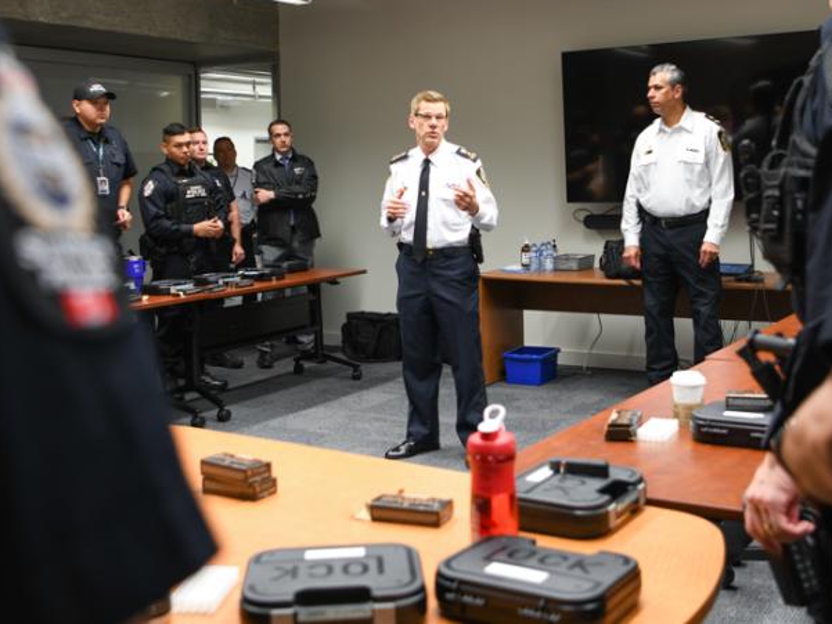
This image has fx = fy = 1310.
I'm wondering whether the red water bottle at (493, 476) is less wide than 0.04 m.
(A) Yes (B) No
B
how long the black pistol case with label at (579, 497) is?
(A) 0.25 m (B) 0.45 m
A
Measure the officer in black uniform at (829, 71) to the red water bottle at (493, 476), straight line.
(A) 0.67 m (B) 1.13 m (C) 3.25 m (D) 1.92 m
B
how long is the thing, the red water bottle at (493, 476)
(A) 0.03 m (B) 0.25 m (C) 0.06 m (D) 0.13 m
B
